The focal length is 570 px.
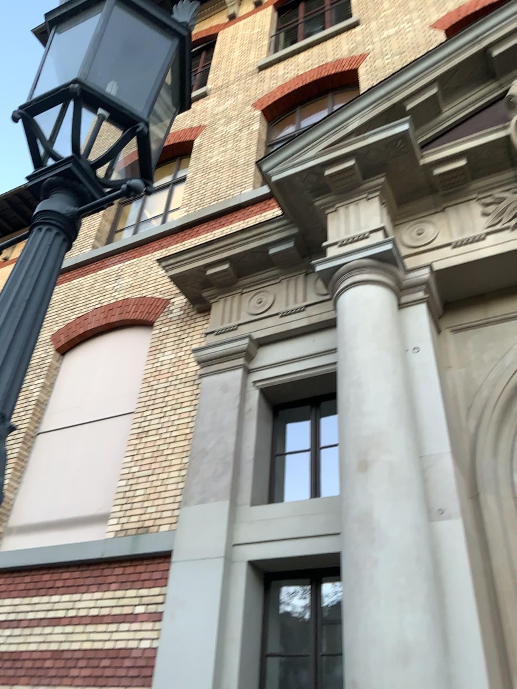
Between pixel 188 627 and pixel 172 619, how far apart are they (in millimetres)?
151

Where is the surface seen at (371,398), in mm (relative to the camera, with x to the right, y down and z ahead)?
(835, 445, 4203)

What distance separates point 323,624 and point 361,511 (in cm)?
148

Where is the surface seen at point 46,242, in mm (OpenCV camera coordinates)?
(-562, -253, 1526)

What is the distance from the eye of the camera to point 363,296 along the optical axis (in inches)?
193

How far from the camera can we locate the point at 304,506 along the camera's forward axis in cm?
484

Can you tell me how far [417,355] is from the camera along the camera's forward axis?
15.3 feet

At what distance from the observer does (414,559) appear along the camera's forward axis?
3496 millimetres

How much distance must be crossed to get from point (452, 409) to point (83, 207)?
12.9 ft

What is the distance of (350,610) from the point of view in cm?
340

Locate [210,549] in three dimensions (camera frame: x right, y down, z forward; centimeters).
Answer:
(-40, 180, 489)

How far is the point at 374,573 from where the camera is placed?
3.43 meters

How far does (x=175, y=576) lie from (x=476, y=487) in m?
2.53

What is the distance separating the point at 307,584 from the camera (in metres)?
4.75

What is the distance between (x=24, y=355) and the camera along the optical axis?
1.34 m

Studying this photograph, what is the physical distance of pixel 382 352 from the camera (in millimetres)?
4492
